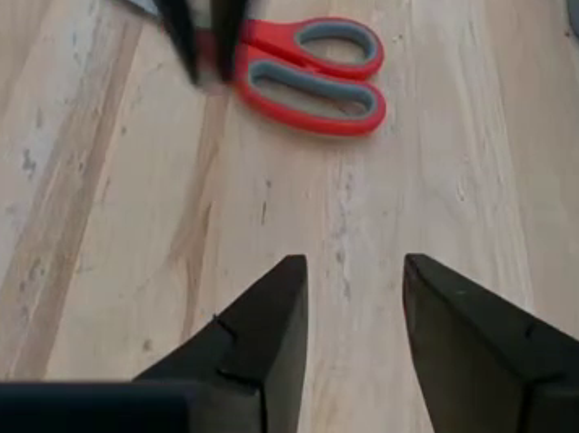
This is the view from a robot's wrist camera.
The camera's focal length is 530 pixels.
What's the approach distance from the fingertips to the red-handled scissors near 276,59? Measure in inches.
6.6 inches
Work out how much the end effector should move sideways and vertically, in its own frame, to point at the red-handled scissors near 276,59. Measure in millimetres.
23 millimetres to the left; 23 millimetres up
